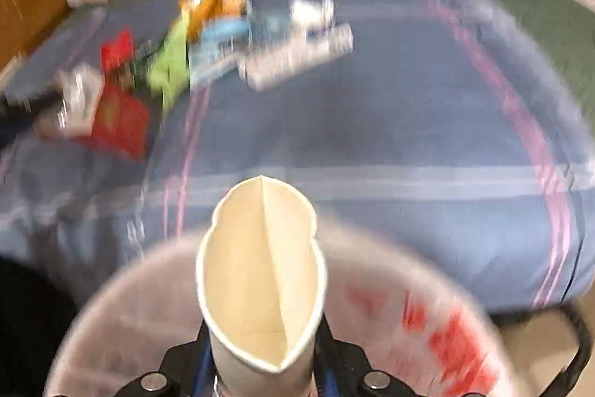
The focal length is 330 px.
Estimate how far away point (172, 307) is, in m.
0.23
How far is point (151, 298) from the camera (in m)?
0.22
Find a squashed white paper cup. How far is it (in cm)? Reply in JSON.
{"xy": [262, 262], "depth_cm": 9.8}
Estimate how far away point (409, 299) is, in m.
0.16
